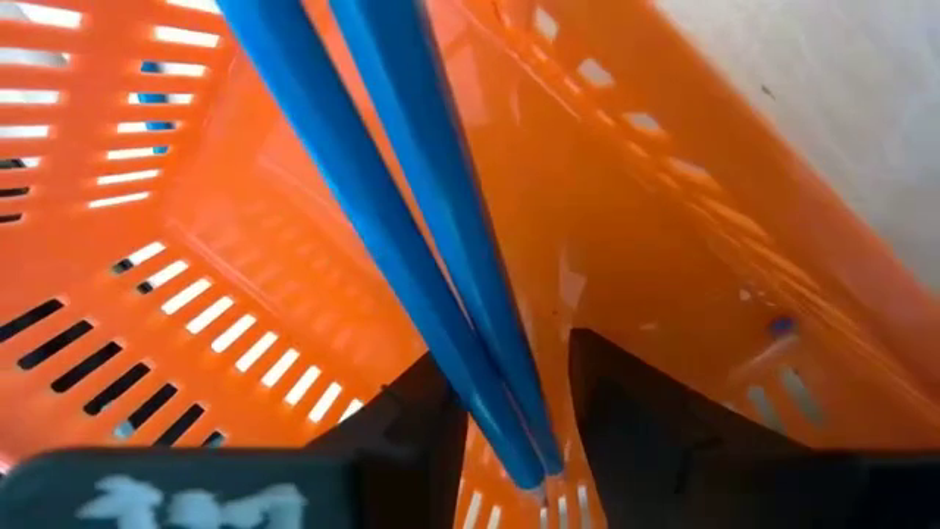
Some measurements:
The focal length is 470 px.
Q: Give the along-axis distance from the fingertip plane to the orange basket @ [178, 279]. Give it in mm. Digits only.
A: 49
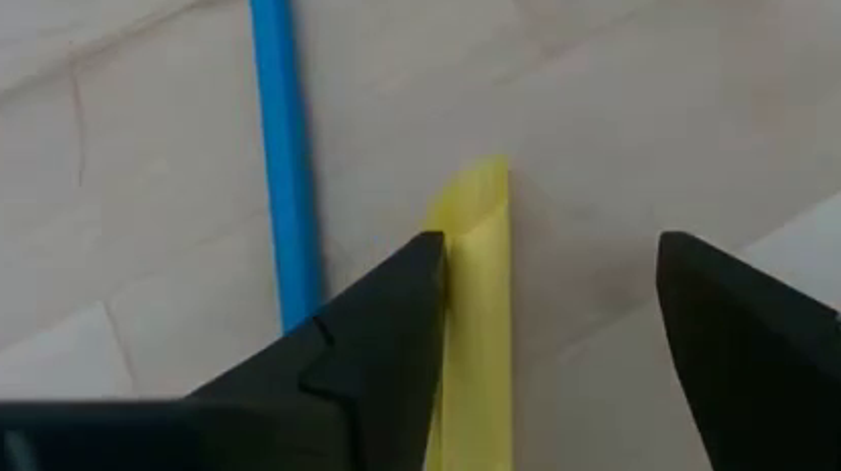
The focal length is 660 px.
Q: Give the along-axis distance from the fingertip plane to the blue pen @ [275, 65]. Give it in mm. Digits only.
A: 19
